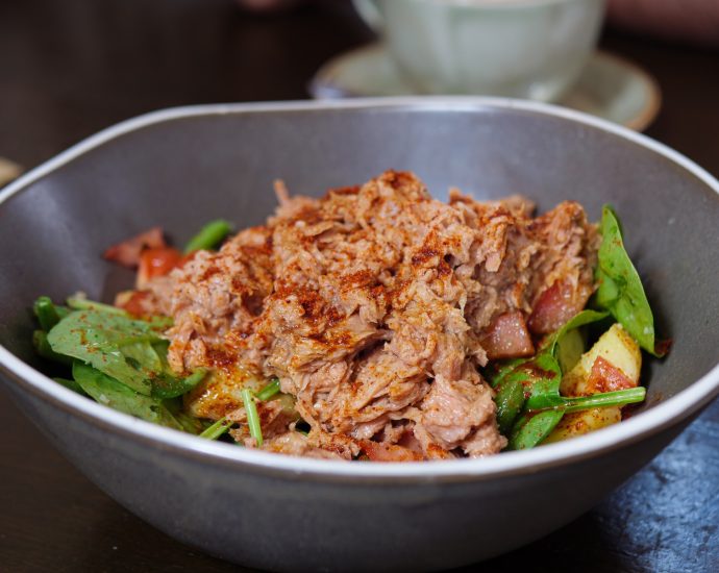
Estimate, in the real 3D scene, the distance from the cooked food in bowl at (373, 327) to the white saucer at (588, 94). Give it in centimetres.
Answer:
28
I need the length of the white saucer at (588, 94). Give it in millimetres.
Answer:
148
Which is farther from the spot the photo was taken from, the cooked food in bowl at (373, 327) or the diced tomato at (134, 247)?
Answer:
diced tomato
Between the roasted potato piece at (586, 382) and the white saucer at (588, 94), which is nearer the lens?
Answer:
roasted potato piece
